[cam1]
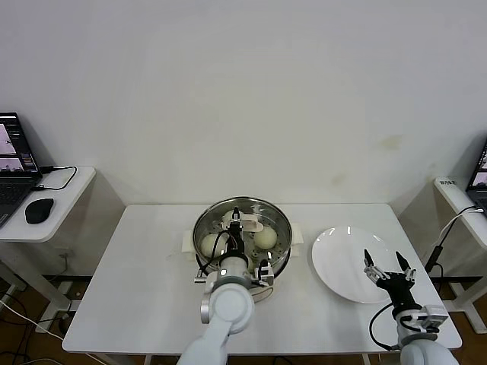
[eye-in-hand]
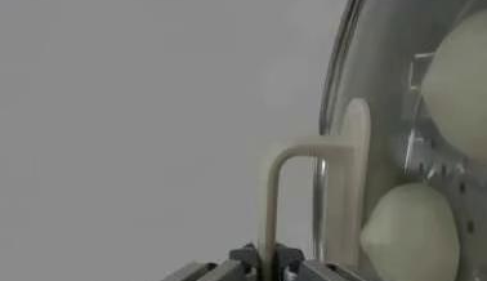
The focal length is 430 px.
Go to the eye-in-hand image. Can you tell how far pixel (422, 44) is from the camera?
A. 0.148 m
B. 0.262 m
B.
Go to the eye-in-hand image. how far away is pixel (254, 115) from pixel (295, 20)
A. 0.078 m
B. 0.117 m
B.
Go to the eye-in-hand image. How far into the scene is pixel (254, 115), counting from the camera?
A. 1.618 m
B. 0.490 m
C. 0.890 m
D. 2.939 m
B.
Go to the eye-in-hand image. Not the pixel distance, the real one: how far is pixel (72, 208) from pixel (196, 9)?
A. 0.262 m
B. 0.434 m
A.
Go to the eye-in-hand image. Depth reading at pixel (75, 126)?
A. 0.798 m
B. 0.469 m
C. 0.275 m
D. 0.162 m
B.
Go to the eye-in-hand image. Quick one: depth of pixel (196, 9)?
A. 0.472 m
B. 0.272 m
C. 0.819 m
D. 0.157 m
A.
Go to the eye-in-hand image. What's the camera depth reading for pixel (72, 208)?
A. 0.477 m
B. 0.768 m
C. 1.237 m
A.
